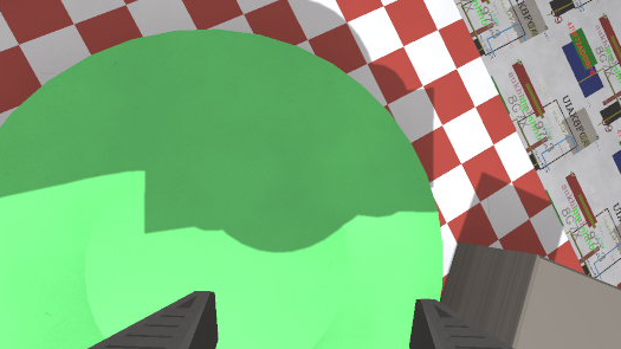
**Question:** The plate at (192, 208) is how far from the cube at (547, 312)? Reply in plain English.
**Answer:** The distance separating the cube at (547, 312) and the plate at (192, 208) is roughly 139mm.

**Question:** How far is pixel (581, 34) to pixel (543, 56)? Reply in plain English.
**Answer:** Measured point to point, pixel (581, 34) and pixel (543, 56) are 149mm apart.

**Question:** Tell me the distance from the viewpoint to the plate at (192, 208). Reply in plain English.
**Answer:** Seen from the camera, the plate at (192, 208) lies at a depth of 173mm.

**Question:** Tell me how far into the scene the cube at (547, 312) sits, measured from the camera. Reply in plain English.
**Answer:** The z-distance from the camera to the cube at (547, 312) is 154mm.

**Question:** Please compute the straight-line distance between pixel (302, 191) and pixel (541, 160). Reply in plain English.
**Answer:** The Euclidean distance from pixel (302, 191) to pixel (541, 160) measures 1126mm.

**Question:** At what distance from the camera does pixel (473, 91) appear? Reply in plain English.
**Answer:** In this image, the depth of pixel (473, 91) is roughly 212mm.

